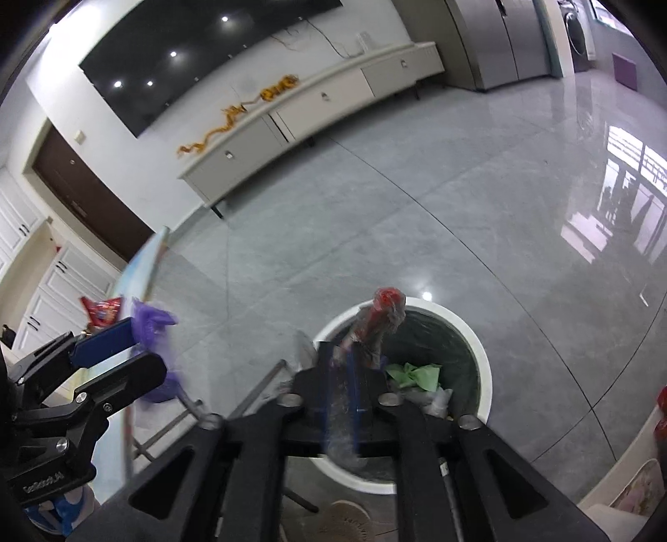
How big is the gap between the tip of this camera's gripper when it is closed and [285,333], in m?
0.636

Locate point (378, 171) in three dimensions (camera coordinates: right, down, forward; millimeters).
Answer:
(166, -466, 989)

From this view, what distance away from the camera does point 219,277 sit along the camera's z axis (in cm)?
109.9

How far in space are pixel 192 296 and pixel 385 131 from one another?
4.322 ft

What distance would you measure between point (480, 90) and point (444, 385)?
1.698 metres

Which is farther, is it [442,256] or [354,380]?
[442,256]

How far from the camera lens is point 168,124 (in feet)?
3.788

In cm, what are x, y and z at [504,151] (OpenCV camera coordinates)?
(63.7, -50.7, 74.1)

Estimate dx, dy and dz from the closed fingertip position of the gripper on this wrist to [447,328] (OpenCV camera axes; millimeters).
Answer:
(132, 18, 162)

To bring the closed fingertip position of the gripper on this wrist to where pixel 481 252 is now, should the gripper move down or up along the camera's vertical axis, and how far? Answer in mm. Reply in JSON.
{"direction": "up", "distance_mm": 118}

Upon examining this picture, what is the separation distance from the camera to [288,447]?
6.6cm

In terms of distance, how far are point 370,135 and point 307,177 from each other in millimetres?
423

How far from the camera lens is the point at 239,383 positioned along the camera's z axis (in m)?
0.709

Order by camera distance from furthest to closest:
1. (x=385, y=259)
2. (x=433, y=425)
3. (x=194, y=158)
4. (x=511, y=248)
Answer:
1. (x=194, y=158)
2. (x=385, y=259)
3. (x=511, y=248)
4. (x=433, y=425)

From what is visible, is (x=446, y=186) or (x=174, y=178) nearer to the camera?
(x=446, y=186)

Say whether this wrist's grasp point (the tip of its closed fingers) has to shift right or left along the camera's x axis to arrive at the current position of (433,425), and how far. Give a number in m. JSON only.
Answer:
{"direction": "right", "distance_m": 0.029}

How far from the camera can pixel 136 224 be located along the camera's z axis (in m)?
2.037

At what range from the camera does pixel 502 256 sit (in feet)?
1.817

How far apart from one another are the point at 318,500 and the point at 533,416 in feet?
1.606

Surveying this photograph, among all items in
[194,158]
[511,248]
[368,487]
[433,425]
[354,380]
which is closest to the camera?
[433,425]

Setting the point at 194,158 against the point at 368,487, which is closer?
the point at 368,487

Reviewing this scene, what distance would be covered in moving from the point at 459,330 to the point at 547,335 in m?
0.340

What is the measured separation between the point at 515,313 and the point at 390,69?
4.959 ft

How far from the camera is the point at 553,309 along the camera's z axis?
1.387ft

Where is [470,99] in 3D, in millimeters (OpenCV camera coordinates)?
(773, -1081, 1073)

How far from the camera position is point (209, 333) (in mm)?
909

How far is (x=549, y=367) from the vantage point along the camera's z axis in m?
0.372
